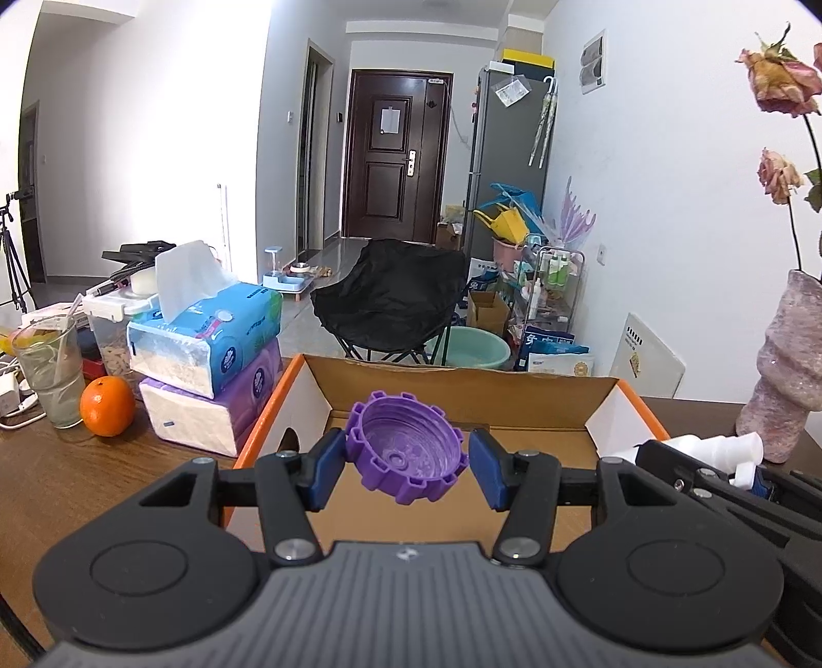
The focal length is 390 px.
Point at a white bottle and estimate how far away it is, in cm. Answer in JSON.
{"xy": [720, 447], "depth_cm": 12.1}
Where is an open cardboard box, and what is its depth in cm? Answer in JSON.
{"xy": [463, 381], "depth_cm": 36.1}
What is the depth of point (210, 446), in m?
0.31
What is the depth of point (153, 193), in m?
2.29
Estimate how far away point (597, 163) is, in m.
1.63
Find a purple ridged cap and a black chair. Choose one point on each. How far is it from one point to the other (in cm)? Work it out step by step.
Purple ridged cap: at (406, 452), depth ≈ 16.3 cm
Black chair: at (391, 298), depth ≈ 162.5 cm
Gap across the image ≈ 24.6 cm
Depth gap = 162.5 − 16.3 = 146.2 cm
Total distance = √(gap across the image² + depth gap²) = √(24.6² + 146.2²) = 148.3 cm
